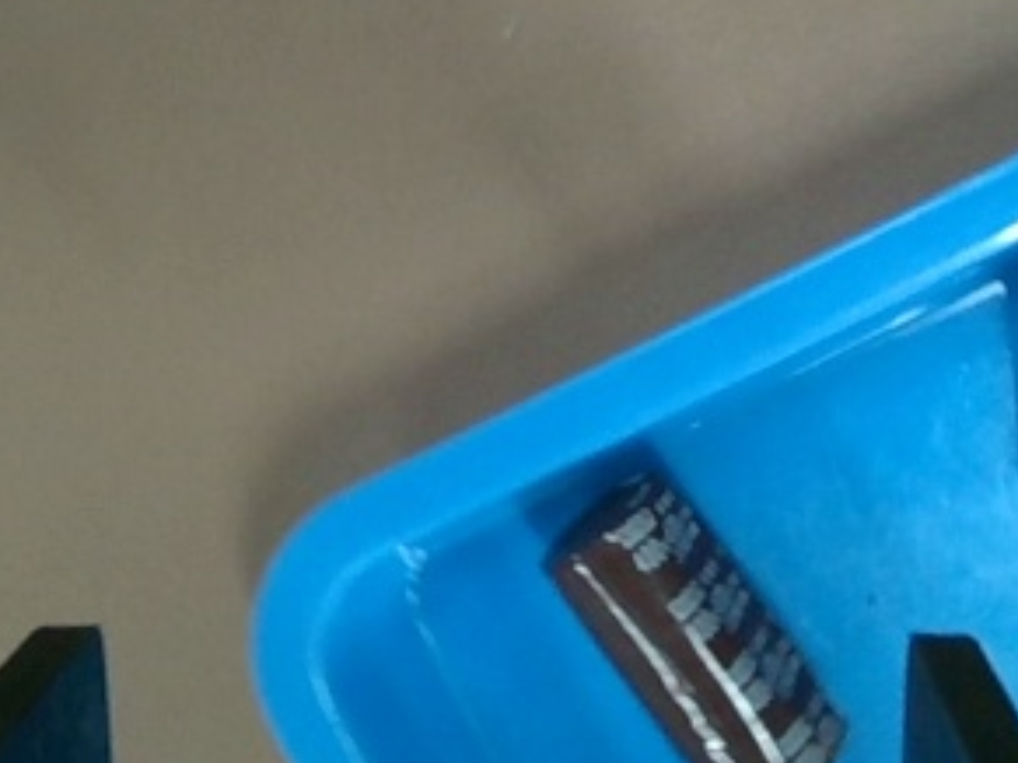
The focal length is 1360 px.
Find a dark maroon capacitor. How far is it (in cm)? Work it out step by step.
Location: (655, 582)
Edge pixels: (637, 695), (760, 603)
Span in pixels = √((760 − 637)² + (695 − 603)²) = 154 px
Actual span ≈ 2.8 cm
Depth = focal length × actual span ÷ span in pixels = 1360 × 2.8 ÷ 154 = 24.7 cm
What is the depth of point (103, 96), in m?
0.274
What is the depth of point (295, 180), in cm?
27.3
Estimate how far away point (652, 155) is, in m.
0.268
